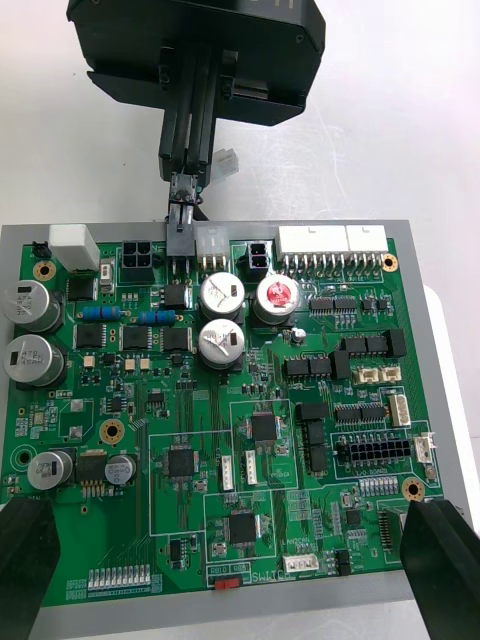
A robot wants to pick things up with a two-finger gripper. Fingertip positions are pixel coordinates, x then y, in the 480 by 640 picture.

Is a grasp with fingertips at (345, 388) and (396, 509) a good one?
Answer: No

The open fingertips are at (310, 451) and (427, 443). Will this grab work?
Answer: Yes

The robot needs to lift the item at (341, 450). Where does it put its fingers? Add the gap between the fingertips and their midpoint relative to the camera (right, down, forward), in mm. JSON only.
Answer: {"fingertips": [[366, 410], [374, 488]], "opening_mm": 30, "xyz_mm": [54, 51, 156]}

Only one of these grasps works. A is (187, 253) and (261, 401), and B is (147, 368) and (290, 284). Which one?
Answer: A

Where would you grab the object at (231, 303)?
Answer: [[195, 247], [247, 413]]

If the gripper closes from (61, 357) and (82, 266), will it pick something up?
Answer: No

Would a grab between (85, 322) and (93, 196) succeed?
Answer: Yes

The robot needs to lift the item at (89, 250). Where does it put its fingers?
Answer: [[68, 300], [93, 217]]

